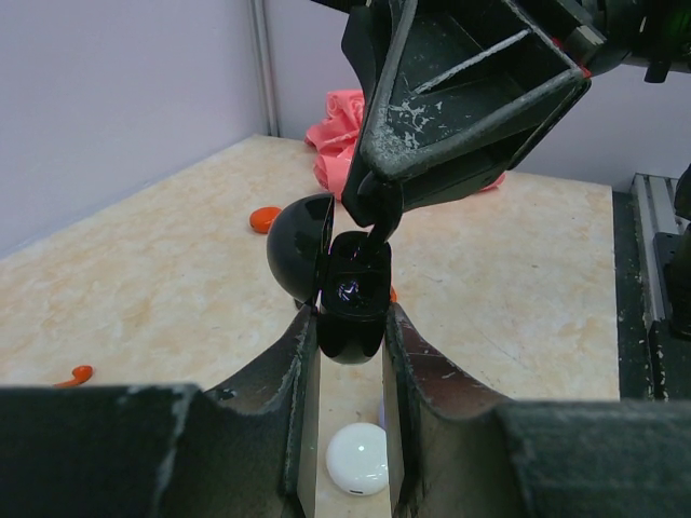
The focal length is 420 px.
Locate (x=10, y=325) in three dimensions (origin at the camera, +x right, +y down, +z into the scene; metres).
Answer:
(-0.353, 0.068, 0.432)

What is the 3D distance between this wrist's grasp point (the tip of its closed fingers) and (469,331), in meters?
0.287

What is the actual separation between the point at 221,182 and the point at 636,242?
631 mm

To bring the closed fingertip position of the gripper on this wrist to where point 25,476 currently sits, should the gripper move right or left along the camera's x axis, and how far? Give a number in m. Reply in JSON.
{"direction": "left", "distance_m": 0.025}

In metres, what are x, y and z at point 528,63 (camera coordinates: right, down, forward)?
(0.060, -0.067, 0.142)

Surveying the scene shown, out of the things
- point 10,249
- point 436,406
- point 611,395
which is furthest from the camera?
point 10,249

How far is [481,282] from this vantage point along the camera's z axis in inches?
18.62

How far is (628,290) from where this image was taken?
47.0 cm

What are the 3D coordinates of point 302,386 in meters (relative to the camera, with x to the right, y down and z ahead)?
(-0.010, 0.027, 0.090)

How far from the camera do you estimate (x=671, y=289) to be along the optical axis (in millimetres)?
435

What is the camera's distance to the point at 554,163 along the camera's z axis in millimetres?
741

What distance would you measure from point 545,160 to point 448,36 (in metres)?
0.679

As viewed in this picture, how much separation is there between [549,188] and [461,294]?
0.324 meters

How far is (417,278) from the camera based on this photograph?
0.480 metres

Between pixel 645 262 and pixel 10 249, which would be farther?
pixel 10 249

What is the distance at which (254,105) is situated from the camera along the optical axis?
3.000 feet

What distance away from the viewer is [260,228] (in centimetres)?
56.8

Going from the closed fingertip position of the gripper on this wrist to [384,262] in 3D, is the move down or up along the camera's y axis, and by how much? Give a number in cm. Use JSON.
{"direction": "up", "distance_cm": 1.8}

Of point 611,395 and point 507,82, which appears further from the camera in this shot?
point 611,395

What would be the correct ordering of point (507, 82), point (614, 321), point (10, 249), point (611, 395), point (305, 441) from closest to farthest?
point (305, 441) < point (507, 82) < point (611, 395) < point (614, 321) < point (10, 249)

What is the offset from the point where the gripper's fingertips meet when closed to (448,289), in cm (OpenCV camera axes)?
(10.6, 1.4, 31.4)

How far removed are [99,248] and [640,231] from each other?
0.719 metres

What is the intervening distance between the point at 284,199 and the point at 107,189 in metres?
0.280

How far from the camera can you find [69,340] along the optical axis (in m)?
0.412

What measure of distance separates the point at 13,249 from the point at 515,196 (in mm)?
709

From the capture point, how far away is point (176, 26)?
69.0cm

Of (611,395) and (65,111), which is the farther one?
(65,111)
